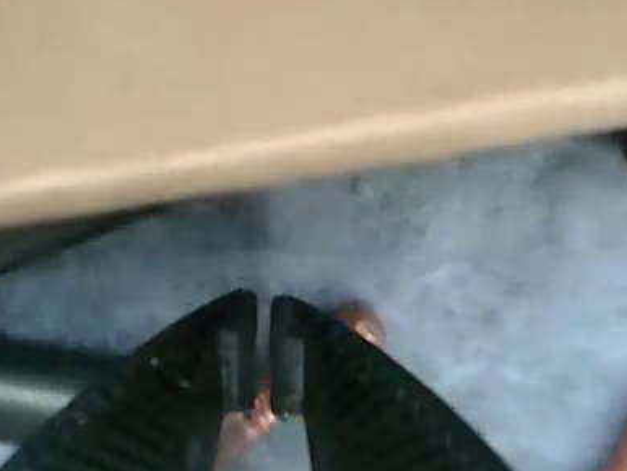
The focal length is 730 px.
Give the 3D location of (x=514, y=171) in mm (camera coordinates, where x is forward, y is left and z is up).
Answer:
(117, -32, 10)

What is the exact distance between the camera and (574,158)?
11.5 cm

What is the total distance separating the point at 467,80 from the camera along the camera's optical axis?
6.0 cm

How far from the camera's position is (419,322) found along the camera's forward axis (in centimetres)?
13.1

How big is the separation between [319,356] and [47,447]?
4.0 centimetres

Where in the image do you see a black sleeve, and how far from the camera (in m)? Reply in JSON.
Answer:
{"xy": [4, 384], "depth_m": 0.125}

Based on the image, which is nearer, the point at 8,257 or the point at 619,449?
the point at 8,257

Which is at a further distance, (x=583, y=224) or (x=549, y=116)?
(x=583, y=224)

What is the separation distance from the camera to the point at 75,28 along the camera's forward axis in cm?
8.1

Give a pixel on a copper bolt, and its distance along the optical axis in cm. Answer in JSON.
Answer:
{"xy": [354, 320], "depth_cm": 12.8}

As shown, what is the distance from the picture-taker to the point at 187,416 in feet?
0.324

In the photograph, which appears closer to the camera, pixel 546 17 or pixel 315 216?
pixel 546 17

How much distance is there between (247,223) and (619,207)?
61 millimetres

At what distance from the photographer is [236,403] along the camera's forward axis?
0.114 m

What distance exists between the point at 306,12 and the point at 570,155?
0.194 feet

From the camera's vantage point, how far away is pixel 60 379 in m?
0.126

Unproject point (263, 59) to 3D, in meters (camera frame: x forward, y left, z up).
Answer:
(0.069, 0.005, 0.017)

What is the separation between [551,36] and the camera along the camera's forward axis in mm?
62

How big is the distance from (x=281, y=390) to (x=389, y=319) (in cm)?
2.6
